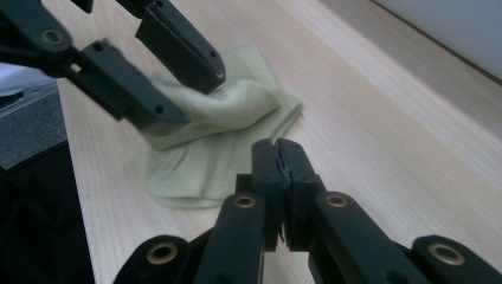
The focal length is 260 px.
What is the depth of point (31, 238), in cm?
20.6
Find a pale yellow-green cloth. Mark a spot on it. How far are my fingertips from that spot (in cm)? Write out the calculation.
Where the fingertips would meet: at (270, 156), depth ≈ 11.2 cm
Pale yellow-green cloth: at (248, 111), depth ≈ 13.7 cm
Ahead = object depth - fingertip depth = 13.7 - 11.2 = 2.5 cm
Right of the fingertips ≈ -1.0 cm
Down from the fingertips ≈ -2.3 cm
Straight-line distance = √(ahead² + right² + down²) = √(2.5² + (-1.0)² + (-2.3)²) = 3.5 cm
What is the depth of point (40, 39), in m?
0.078
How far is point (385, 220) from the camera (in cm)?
12.4
